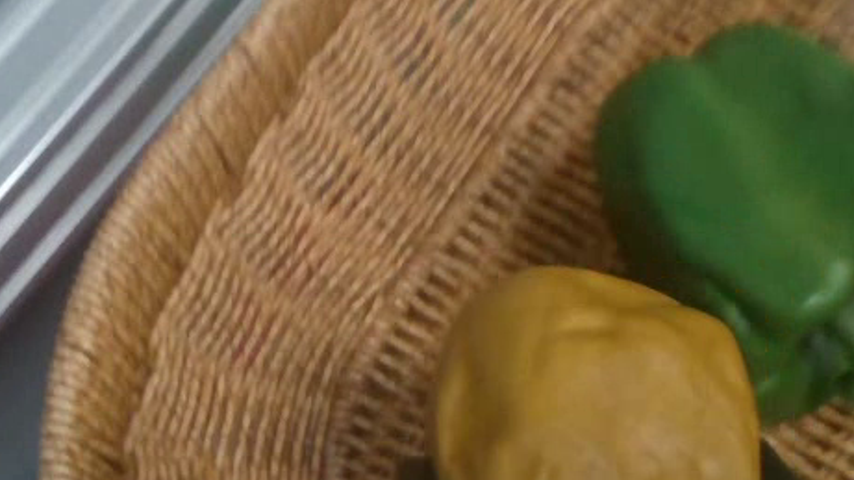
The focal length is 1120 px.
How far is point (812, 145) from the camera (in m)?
0.237
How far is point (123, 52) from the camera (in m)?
0.327
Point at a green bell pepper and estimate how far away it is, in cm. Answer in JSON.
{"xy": [780, 214], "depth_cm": 23.2}
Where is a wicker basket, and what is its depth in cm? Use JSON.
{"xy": [252, 304], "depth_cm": 29.0}
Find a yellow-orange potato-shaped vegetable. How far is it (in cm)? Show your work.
Location: (597, 464)
Endpoints: (436, 478), (760, 472)
Span in pixels = sqrt((760 - 436)^2 + (478 - 472)^2) = 324 px
Physical span: about 4.5 cm
Depth = focal length * physical span / span in pixels = 1120 * 4.5 / 324 = 15.6 cm
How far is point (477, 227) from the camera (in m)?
0.304
